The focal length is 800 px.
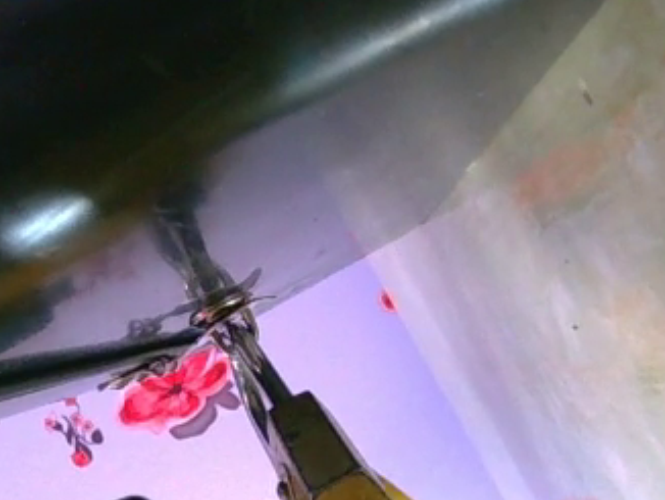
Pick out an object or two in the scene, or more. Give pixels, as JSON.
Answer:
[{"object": "brass padlock", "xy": [315, 452]}]

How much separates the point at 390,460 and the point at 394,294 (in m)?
0.207

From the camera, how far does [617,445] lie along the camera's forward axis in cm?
15.8

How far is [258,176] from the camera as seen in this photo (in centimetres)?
6.2

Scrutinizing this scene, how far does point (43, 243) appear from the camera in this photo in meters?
0.052

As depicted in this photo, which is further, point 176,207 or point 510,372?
point 510,372

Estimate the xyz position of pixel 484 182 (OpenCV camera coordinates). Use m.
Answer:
(0.029, -0.013, 0.149)

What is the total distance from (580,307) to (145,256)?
85mm

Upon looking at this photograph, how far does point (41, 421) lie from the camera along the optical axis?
0.782 meters

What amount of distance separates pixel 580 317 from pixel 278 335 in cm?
65.2

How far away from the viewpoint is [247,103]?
4.8 centimetres

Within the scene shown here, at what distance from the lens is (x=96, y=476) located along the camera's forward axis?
767 mm

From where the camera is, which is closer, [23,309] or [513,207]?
[23,309]

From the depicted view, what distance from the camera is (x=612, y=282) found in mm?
108

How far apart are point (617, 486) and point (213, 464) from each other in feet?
2.042

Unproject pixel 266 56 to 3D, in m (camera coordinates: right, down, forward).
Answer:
(-0.004, -0.011, 0.046)

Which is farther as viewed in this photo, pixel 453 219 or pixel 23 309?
pixel 453 219

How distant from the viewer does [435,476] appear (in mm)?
733
